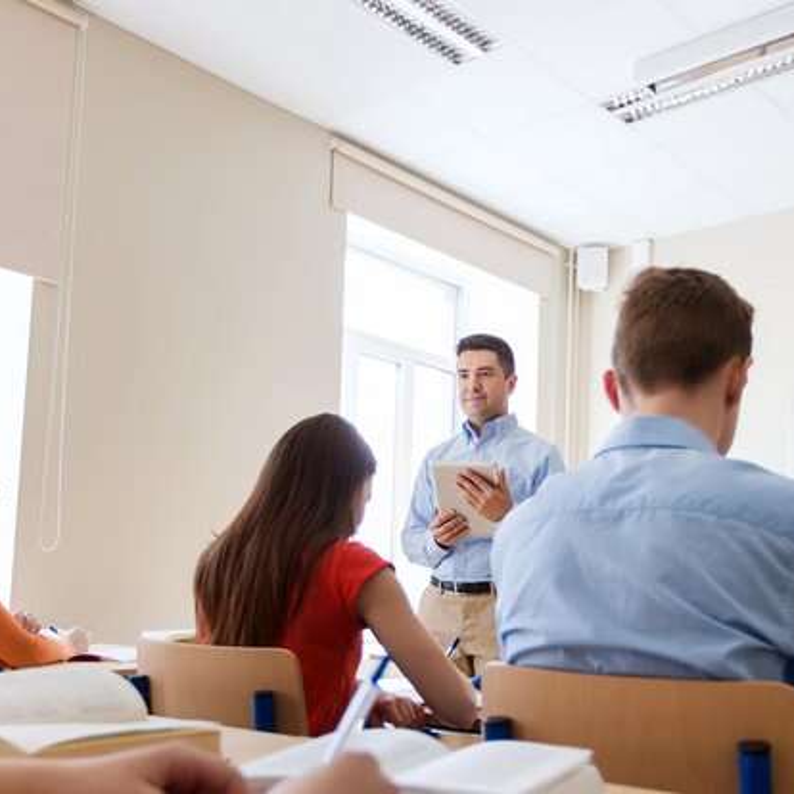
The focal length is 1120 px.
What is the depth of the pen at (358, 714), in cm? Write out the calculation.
Edge pixels: (386, 654), (330, 761)
Physical span parallel to the image plane: about 6.9 cm
Apparent span = sqrt((386 - 330)^2 + (761 - 654)^2) = 121 px
Distance = focal length * physical span / apparent span = 1120 * 6.9 / 121 = 63.9 cm
